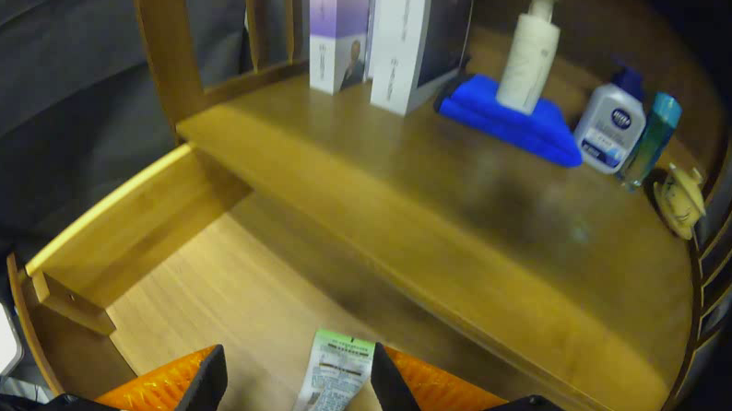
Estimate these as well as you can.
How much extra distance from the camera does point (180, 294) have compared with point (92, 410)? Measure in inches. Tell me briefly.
It's 6.5 inches farther away.
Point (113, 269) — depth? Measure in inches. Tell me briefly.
Somewhere near 6.9 inches.
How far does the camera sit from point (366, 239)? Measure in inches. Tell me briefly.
Around 5.9 inches.
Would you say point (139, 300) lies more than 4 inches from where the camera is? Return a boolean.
True
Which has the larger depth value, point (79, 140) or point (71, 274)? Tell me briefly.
The more distant is point (79, 140).
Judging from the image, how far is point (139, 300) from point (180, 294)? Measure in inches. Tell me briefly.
I'd say 1.6 inches.
